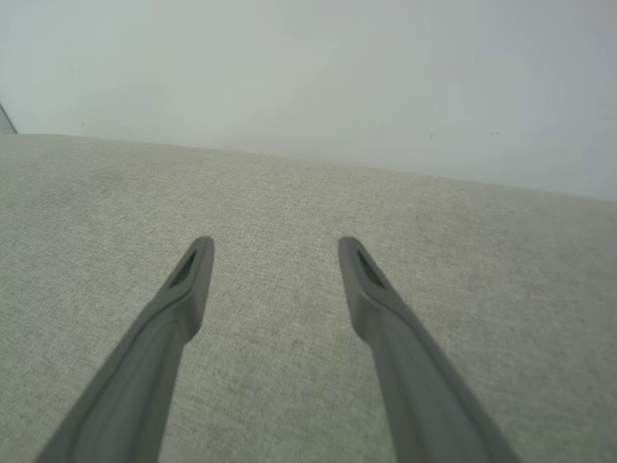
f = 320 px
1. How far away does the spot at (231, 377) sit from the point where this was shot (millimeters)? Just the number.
131
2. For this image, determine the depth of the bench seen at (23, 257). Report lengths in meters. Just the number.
0.184
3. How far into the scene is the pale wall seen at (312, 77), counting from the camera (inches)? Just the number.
16.9
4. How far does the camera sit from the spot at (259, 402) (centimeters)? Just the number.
12.4
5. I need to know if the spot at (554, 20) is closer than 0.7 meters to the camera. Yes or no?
Yes.
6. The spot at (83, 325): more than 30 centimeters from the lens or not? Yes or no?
No.
